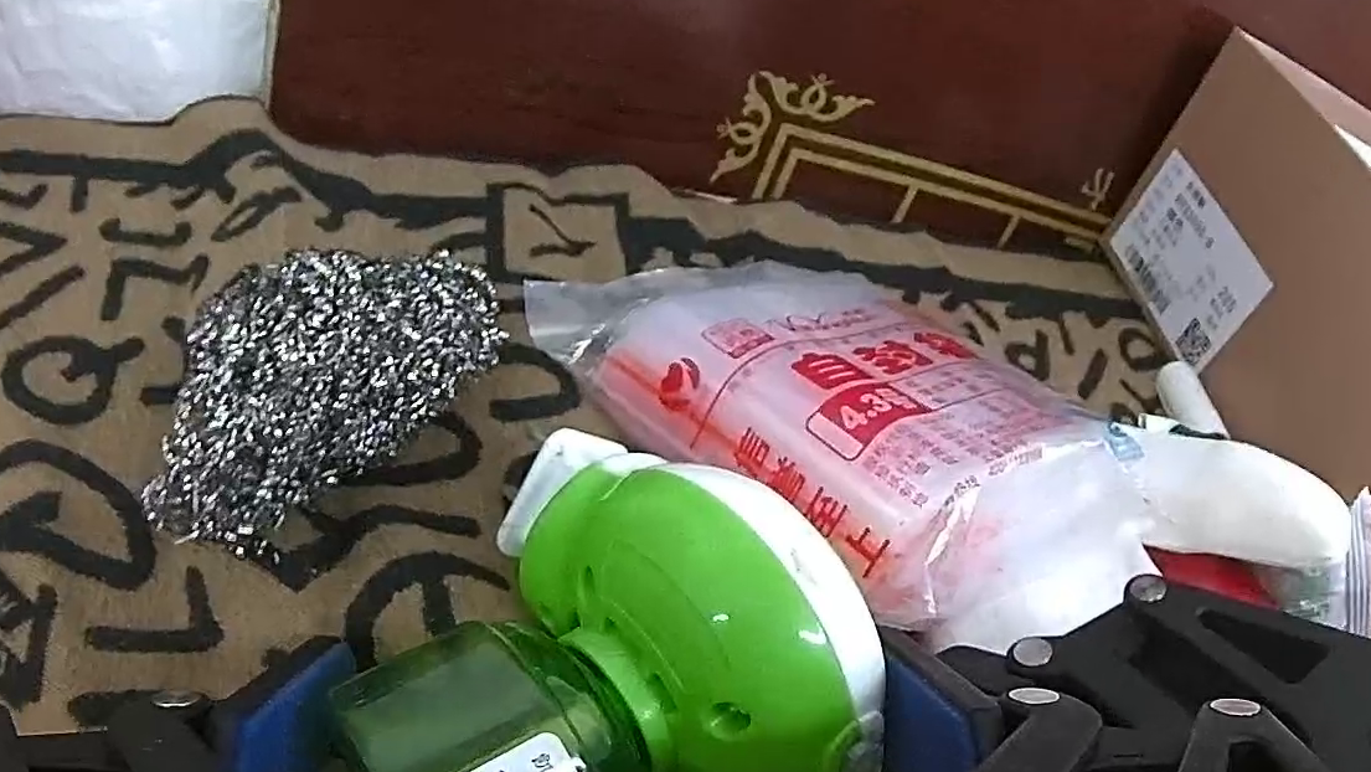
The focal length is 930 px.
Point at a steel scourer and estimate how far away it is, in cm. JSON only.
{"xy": [328, 382], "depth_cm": 15.4}
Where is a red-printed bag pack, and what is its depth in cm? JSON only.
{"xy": [862, 444], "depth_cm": 16.8}
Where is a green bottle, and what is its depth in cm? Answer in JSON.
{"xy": [602, 655], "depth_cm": 12.9}
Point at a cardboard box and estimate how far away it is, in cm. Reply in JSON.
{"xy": [1334, 382], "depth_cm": 23.9}
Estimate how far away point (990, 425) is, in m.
0.17
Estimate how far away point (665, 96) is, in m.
0.30
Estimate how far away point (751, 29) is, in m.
0.29
